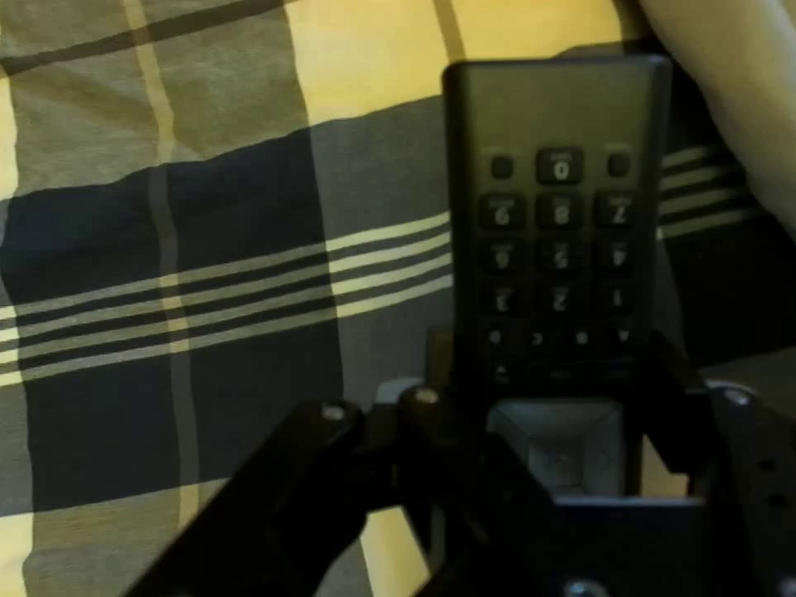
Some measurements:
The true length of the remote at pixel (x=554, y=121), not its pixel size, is 8 centimetres.
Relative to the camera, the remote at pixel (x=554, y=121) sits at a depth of 13 centimetres.
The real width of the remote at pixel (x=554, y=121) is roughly 5 centimetres.
